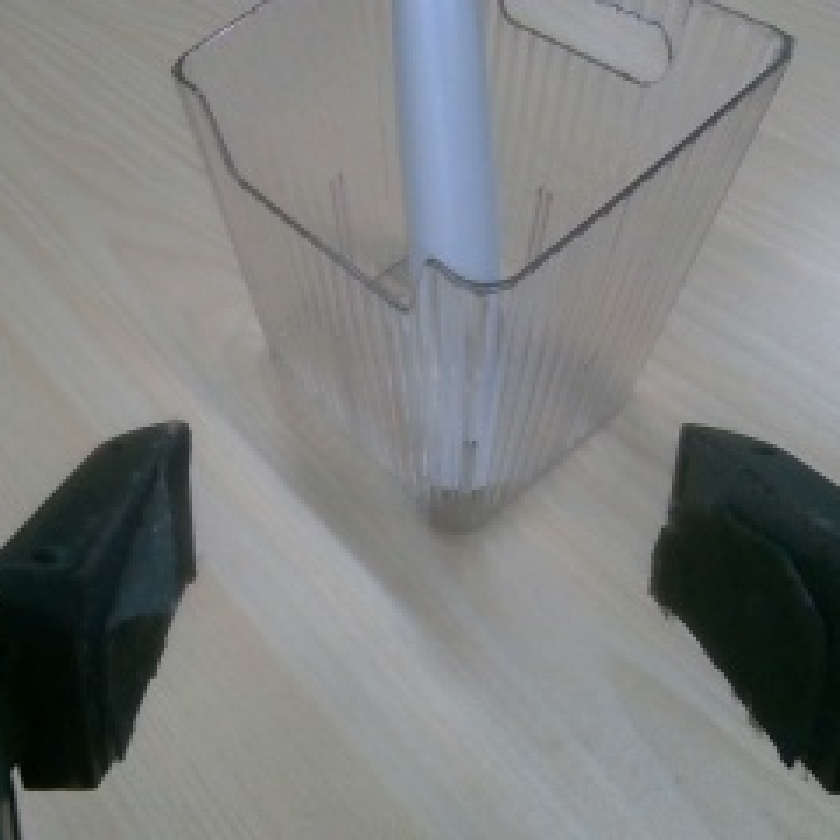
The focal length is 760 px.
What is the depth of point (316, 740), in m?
0.195
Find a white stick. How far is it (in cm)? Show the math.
Pixel: (460, 106)
Opposite edges: (412, 246), (496, 240)
Size in pixels = sqrt((496 - 412)**2 + (246 - 240)**2) = 84 px
Physical size ~ 2.2 cm
Distance = focal length * physical size / size in pixels = 760 * 2.2 / 84 = 19.9 cm
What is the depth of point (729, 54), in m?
0.164
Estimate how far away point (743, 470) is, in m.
0.084
